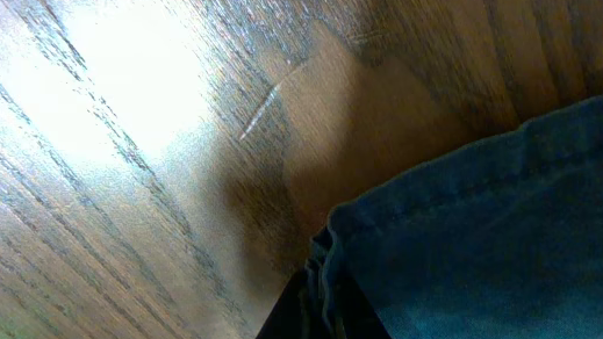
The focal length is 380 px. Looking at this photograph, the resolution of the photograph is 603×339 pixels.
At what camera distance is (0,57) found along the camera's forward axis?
0.232ft

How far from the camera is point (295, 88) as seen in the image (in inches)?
3.00

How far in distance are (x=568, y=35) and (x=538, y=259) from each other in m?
0.053

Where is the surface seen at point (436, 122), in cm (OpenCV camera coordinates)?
(2.9, -1.0, 8.1)

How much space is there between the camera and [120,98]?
75 millimetres

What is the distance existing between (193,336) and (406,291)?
5.5 cm

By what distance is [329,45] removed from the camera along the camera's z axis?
2.89 inches

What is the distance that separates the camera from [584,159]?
0.080 meters

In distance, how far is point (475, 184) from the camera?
0.082m

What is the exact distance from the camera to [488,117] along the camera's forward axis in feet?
0.266

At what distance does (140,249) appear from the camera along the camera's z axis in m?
0.088

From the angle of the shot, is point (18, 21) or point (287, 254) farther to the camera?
point (287, 254)

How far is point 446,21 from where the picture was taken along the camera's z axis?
2.87 inches

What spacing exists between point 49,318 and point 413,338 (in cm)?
8.9

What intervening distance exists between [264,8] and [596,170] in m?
0.080

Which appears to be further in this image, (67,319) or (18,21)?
(67,319)

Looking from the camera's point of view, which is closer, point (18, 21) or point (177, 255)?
point (18, 21)

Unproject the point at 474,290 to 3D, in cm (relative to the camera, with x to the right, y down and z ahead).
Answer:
(4.4, 3.1, 9.4)

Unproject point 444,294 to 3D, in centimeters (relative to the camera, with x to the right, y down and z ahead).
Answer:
(3.6, 3.1, 9.4)

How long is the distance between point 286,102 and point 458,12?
0.039 metres
